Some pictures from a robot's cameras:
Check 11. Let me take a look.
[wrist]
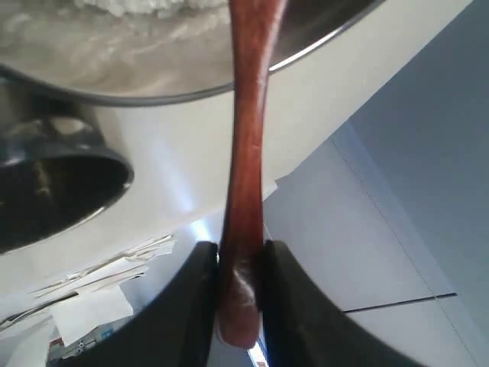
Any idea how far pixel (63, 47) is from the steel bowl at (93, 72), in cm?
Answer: 0.9 centimetres
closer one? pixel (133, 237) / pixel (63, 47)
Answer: Pixel (63, 47)
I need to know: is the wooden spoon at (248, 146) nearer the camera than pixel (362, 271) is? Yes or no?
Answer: Yes
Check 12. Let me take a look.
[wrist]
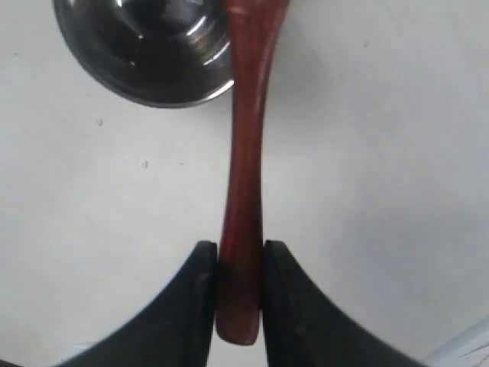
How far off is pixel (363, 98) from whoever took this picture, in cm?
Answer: 23.9 centimetres
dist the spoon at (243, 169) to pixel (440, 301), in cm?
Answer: 35.4 centimetres
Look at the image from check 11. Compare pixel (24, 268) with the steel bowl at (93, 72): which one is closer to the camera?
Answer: The steel bowl at (93, 72)
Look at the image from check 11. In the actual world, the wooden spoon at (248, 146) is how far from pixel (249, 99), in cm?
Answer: 1.2 centimetres
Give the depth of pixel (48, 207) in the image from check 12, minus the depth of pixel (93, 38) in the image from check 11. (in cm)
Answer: 13.4 centimetres
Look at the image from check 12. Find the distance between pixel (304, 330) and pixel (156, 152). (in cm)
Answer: 17.7 centimetres
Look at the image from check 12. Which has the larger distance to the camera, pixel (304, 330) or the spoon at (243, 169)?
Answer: The spoon at (243, 169)
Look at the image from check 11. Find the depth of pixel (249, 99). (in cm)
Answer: 9.7 centimetres
